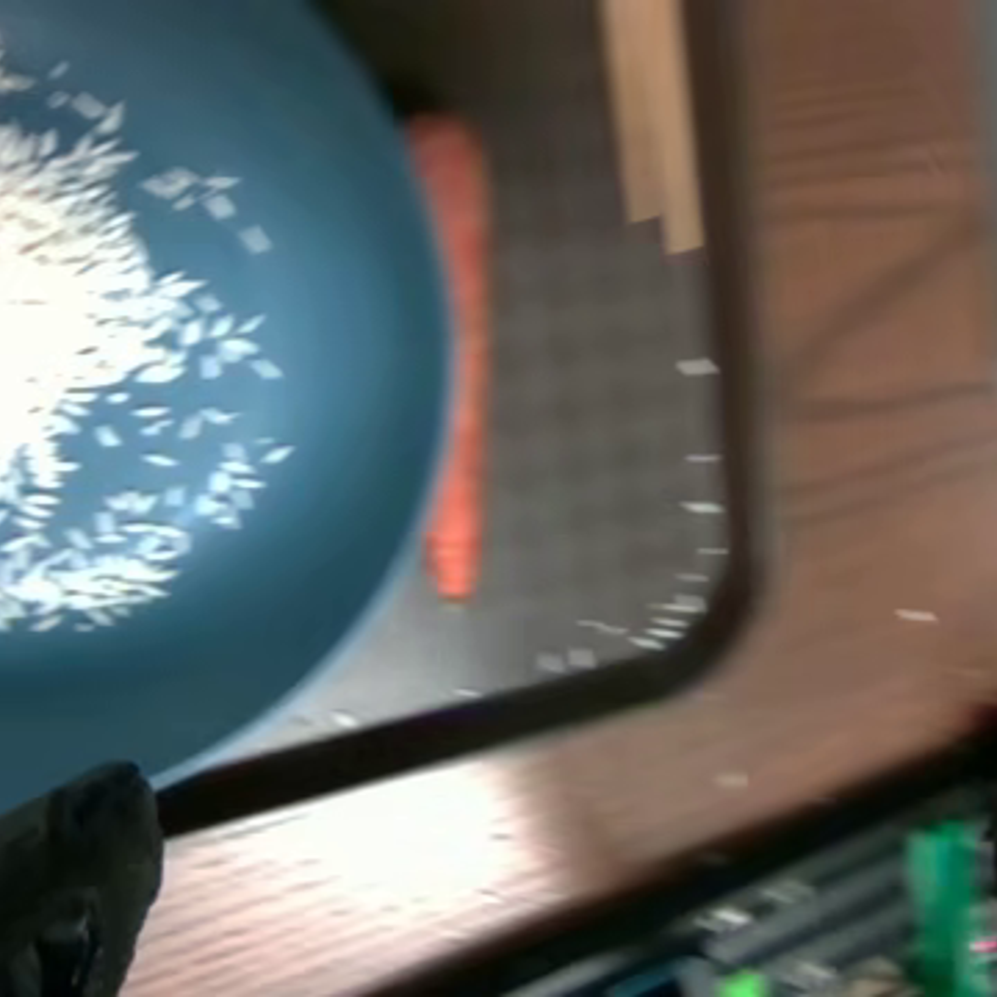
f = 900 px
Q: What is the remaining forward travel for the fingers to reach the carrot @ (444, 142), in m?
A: 0.188
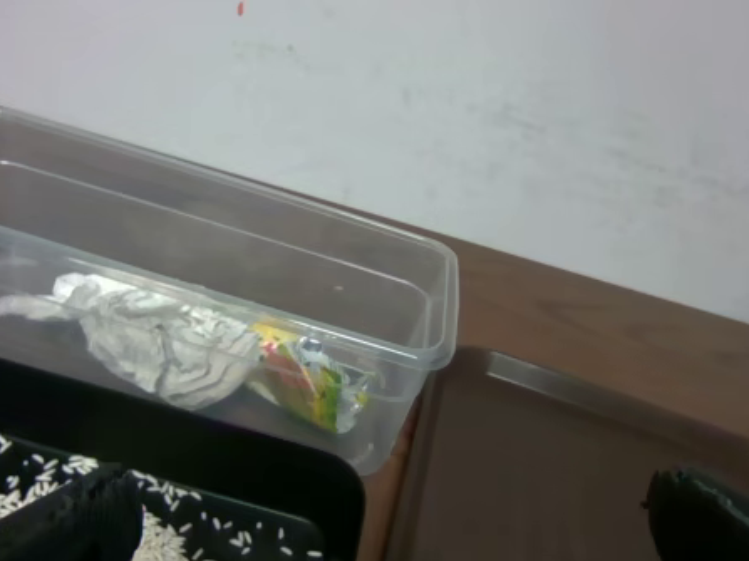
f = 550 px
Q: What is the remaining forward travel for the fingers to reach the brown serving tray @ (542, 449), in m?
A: 0.213
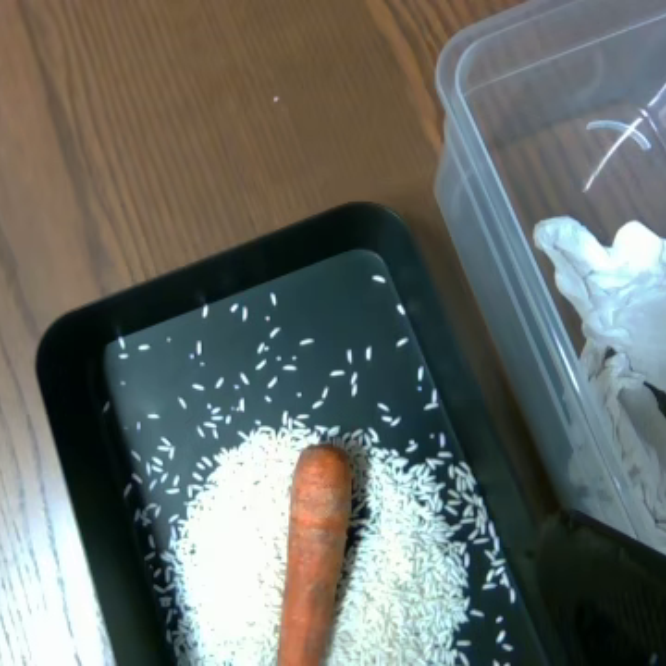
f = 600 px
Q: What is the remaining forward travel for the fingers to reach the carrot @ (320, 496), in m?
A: 0.137
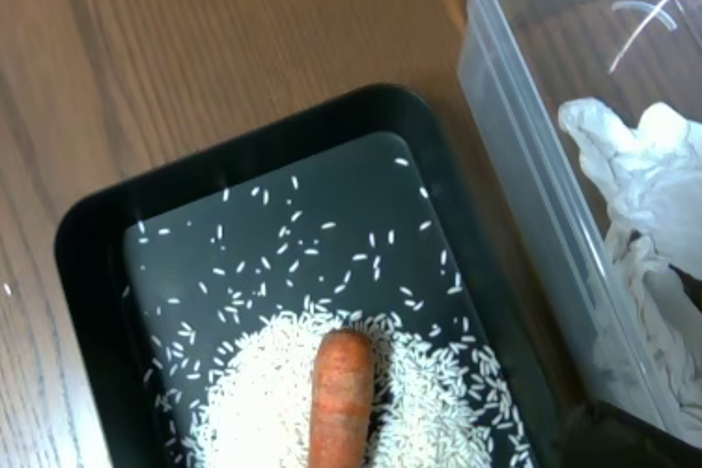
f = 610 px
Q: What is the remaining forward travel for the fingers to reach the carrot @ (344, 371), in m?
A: 0.140
